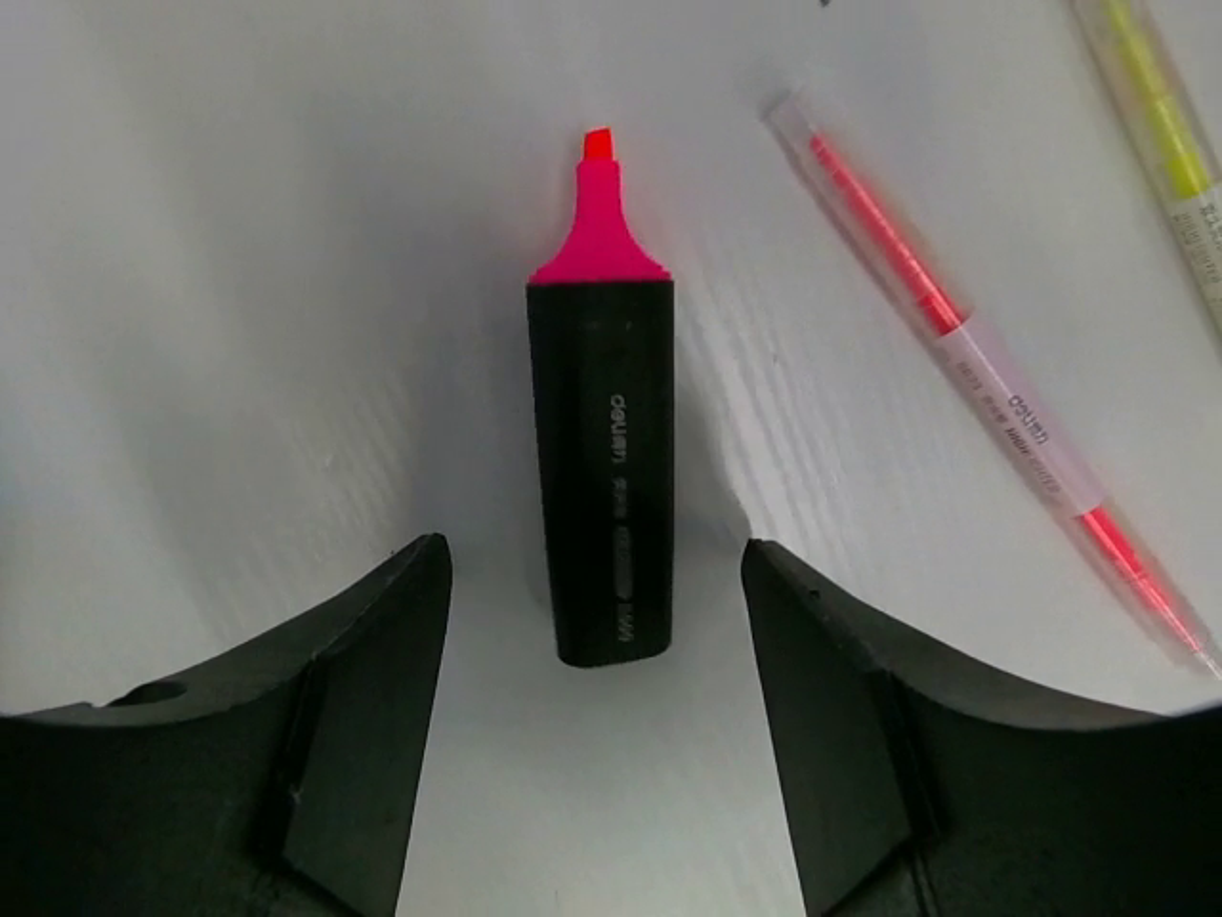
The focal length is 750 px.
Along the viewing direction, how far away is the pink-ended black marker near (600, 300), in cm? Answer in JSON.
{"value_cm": 12.6}

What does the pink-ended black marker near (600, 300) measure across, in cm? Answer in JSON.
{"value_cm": 2.5}

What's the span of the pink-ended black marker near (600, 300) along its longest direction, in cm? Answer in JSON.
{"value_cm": 10.0}

